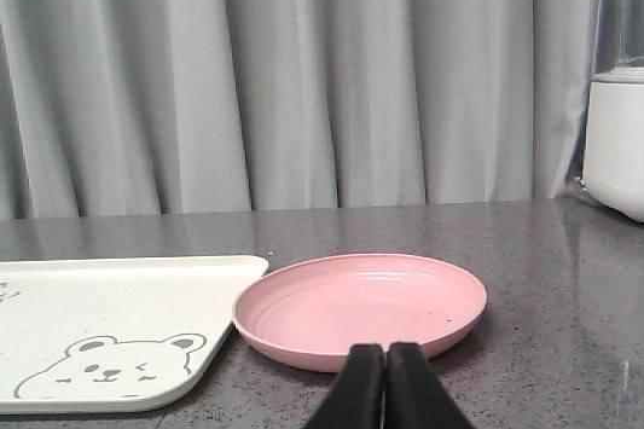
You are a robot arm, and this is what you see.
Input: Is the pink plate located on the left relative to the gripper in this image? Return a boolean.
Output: true
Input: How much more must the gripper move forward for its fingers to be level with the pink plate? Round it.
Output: 14 inches
